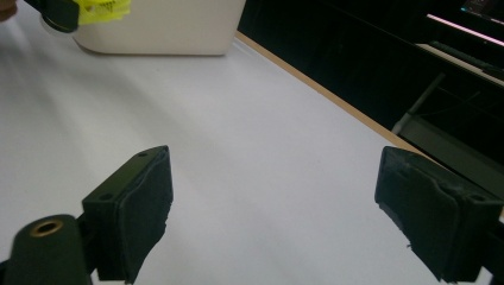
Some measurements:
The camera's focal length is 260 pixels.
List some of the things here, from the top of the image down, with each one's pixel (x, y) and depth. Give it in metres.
white plastic bin: [151, 26]; 0.343 m
black keyboard: [480, 64]; 1.140 m

